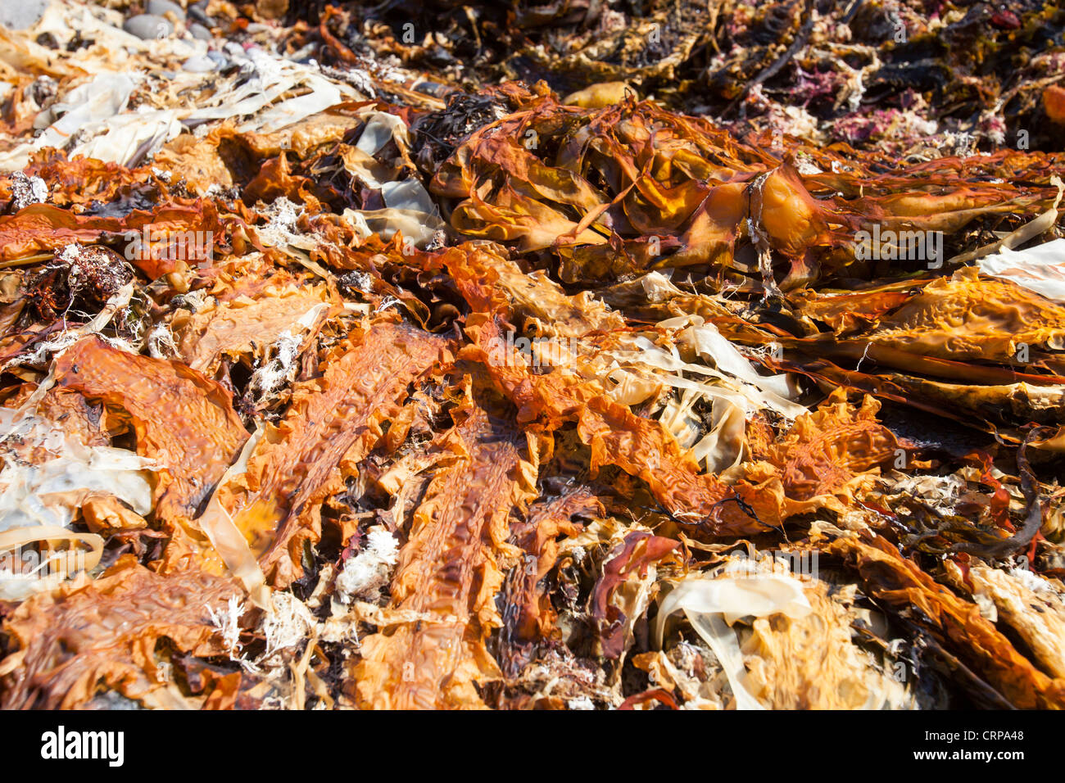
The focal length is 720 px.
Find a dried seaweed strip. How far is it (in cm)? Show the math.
Position in the image: (450, 576)
Edge pixels: (407, 708), (500, 422)
Apparent span = √((500 − 407)² + (708 − 422)²) = 301 px
Actual span ≈ 26.0 cm
Distance from the camera = focal length × actual span ÷ apparent span = 720 × 26.0 ÷ 301 = 62.2 cm
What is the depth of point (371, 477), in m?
0.705
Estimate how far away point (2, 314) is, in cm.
81.3
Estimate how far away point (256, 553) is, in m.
0.643
